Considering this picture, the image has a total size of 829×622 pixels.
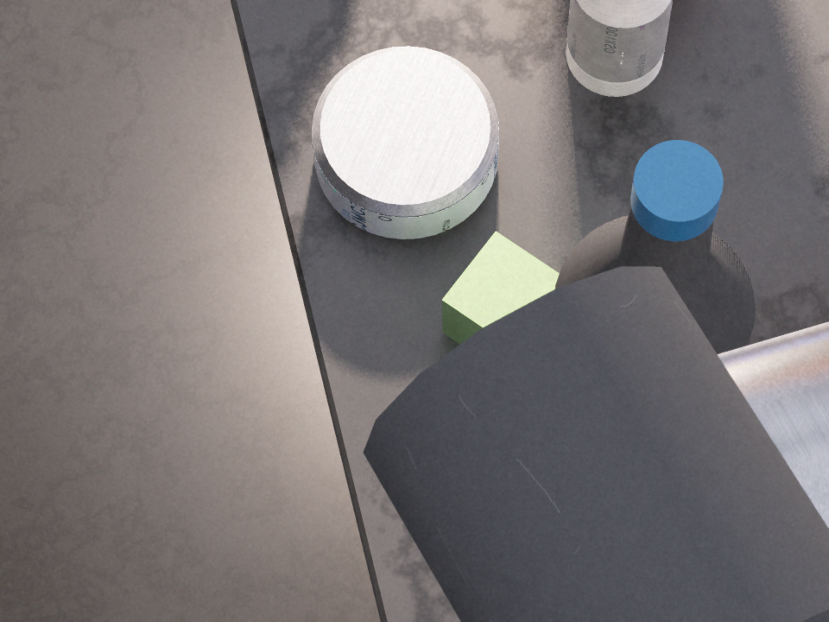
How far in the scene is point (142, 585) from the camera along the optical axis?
180.1 centimetres

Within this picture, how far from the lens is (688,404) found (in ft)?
2.241

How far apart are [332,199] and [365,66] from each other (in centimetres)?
6.2

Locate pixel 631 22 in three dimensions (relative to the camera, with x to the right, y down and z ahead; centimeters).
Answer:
(9.6, -12.7, 114.8)

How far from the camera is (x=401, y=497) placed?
710 millimetres

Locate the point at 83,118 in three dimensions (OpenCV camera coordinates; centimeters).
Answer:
(-24.6, -14.3, 193.1)

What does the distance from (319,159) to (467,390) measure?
0.499 metres

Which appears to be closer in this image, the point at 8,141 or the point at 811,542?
the point at 811,542

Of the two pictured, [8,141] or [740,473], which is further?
[8,141]

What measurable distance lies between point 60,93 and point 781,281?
2.898 feet

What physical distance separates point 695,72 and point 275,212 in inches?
28.37

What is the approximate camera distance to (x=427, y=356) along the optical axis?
1.171 metres

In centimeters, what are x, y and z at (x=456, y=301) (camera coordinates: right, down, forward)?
(1.8, -0.4, 113.7)

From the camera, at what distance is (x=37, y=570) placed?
1.806 metres

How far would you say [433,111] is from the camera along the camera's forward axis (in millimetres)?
1176

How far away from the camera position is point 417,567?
1136 mm

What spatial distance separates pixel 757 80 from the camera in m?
1.218

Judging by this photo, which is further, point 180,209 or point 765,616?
point 180,209

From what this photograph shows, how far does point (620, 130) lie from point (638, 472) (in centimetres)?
55.7

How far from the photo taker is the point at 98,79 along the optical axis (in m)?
1.942

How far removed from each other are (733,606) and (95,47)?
4.469ft
